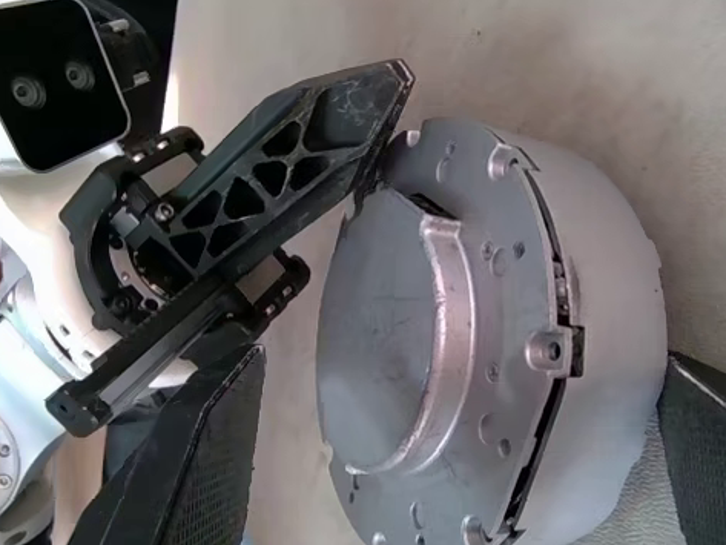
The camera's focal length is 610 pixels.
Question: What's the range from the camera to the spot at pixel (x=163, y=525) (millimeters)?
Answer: about 64 mm

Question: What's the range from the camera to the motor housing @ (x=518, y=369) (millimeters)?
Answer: about 86 mm

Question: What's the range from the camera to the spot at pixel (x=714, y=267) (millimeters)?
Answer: about 99 mm

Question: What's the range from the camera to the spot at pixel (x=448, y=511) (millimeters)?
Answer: about 97 mm

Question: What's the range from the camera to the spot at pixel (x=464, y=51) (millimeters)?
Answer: about 163 mm

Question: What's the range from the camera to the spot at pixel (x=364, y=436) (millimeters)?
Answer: about 122 mm

